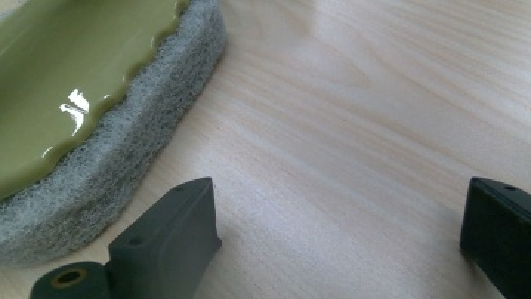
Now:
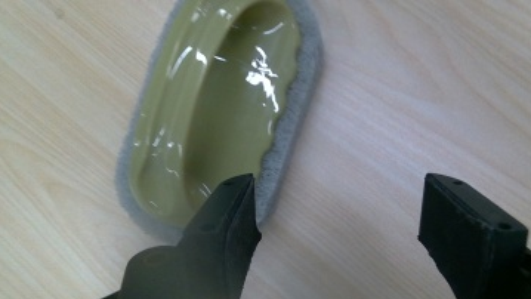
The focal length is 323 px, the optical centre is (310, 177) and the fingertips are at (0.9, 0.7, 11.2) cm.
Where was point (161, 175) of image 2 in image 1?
out of view
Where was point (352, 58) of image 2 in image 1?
[261, 49]
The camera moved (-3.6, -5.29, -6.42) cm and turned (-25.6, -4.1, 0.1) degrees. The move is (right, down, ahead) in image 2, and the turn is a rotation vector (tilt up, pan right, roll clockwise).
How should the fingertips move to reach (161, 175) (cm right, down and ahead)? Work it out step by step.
Match in image 1: out of view, so can't triangulate
Depth by eye ≈ 13.7 cm
Right of the camera = (x - centre x) * depth / focal length = (161 - 310) * 13.7 / 323 = -6.3 cm
Down from the camera = (y - centre y) * depth / focal length = (175 - 177) * 13.7 / 323 = -0.1 cm
From the fingertips = (right, down, depth) - fingertips = (-6.3, -0.1, 13.7) - (0.9, 0.7, 11.2) = (-7.2, -0.8, 2.5) cm
Would closing now pinch that exact spot? no
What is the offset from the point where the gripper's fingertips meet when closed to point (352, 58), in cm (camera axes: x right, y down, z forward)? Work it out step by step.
Match in image 1: (261, 49)
Lens distortion: small
With the camera's turn undone = (261, 49) rotated by (25.6, 4.1, -0.1) degrees = (271, -169)
Shift in y = -169 - 58 = -227 px
Pixels from centre = -169 - 177 = -346 px
Depth = (focal length * move down - pixels from centre * move ahead) / shift = (323 * (-5.29) - (-346) * (-6.42)) / (-227) = (-1708.67 - 2221.32) / (-227) = -3929.99 / (-227) = 17.3 cm
Right of the camera = (x - centre x) * depth / focal length = (352 - 310) * 17.3 / 323 = 2.2 cm
Down from the camera = (y - centre y) * depth / focal length = (58 - 177) * 17.3 / 323 = -6.4 cm
From the fingertips = (right, down, depth) - fingertips = (2.2, -6.4, 17.3) - (0.9, 0.7, 11.2) = (1.3, -7.1, 6.1) cm
Would closing now pinch that exact spot? no
